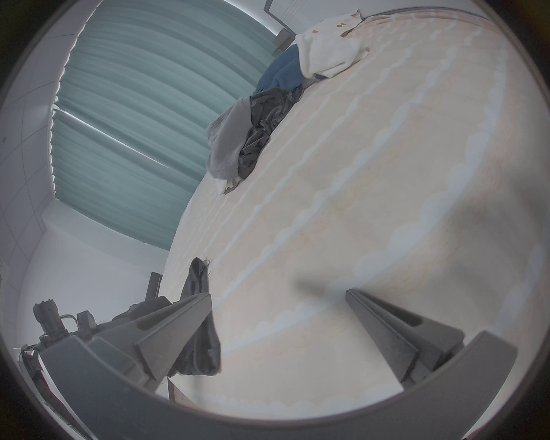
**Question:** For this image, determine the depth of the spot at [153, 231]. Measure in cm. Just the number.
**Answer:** 196.6

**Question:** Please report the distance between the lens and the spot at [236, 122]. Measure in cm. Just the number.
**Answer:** 29.3

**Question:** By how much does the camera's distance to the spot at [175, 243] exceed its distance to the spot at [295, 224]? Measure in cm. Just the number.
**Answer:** 85.8

